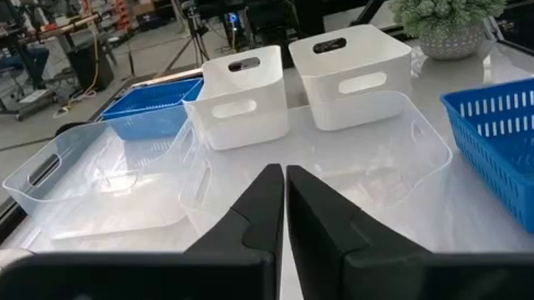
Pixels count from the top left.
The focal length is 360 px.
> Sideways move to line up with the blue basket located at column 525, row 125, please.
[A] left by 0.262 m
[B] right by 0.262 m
B
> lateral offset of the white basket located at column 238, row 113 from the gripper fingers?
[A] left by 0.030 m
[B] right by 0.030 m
A
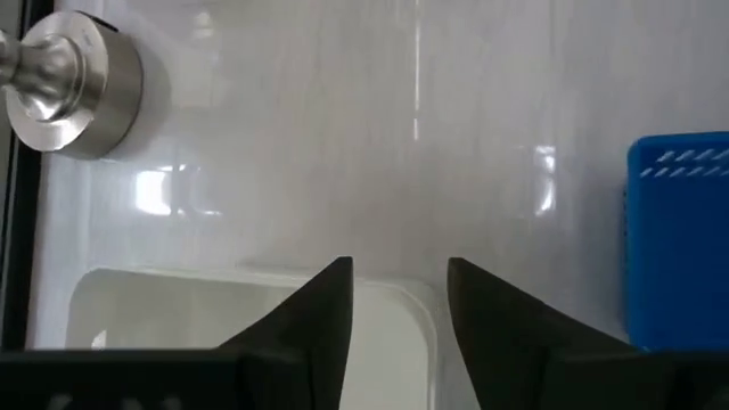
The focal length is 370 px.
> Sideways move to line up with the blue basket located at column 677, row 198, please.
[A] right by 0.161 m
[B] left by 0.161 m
A
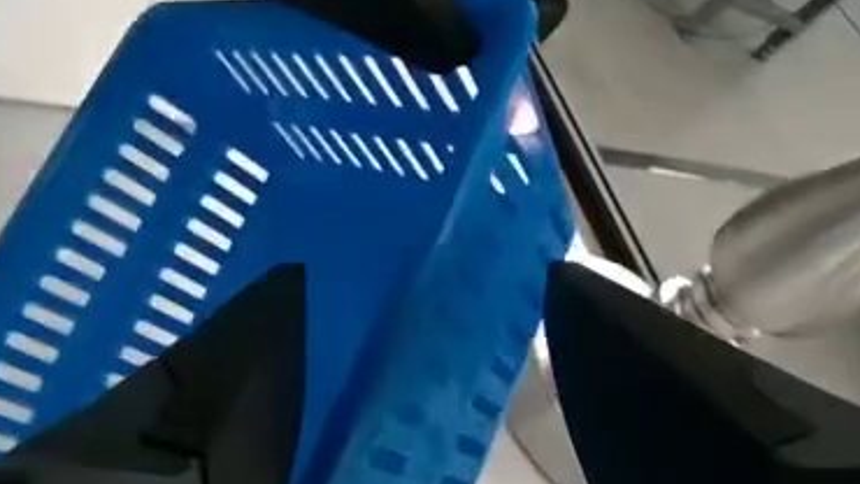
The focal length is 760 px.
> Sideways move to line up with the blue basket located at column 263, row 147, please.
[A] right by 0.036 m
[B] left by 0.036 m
B
